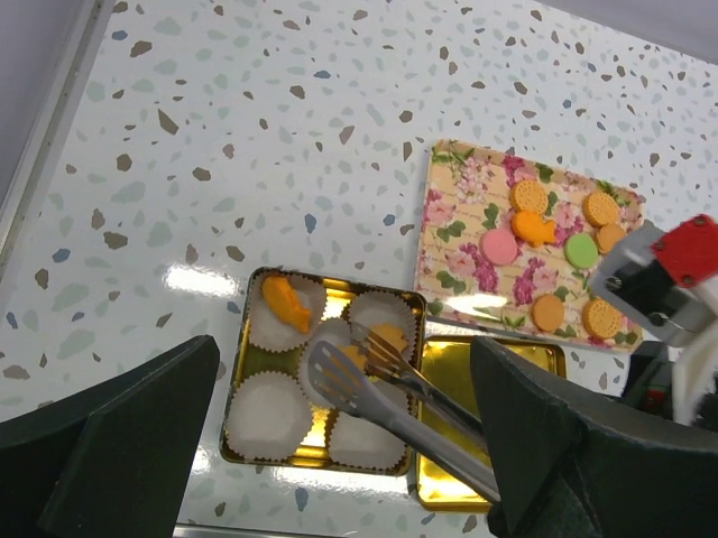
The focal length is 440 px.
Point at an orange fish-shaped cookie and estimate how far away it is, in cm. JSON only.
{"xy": [286, 303], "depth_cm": 41.4}
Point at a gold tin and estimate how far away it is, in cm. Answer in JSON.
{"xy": [337, 280], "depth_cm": 42.0}
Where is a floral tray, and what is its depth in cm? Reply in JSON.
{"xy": [460, 241], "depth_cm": 50.4}
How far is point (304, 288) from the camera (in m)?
0.424
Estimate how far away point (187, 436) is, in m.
0.123
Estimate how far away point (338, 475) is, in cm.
42.3
